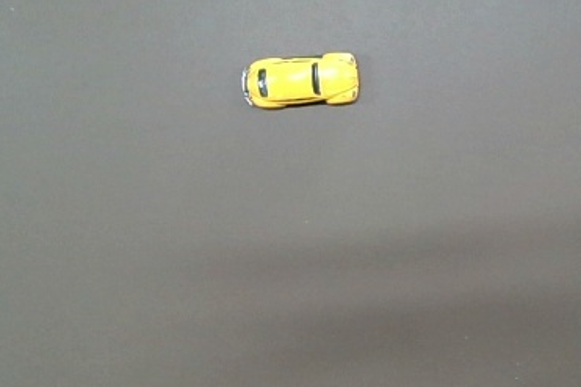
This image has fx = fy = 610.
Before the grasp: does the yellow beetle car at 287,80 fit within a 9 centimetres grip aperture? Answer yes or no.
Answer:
yes
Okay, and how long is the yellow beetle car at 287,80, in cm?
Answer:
10.9
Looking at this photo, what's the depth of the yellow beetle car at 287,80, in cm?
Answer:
55.6
